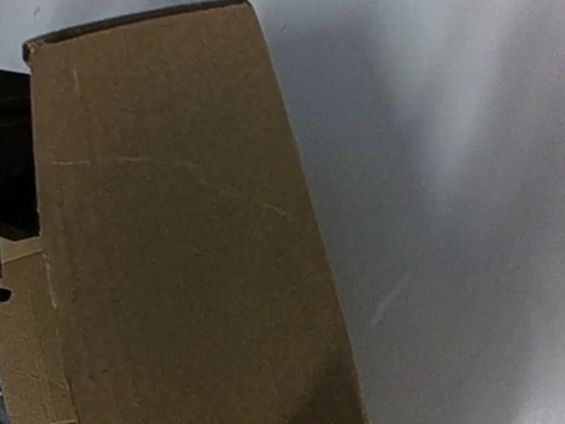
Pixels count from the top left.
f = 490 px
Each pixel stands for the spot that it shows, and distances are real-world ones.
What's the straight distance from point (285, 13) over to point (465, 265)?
About 5.4 in.
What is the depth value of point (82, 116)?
About 4.1 in.
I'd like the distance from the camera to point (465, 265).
About 6.7 in.
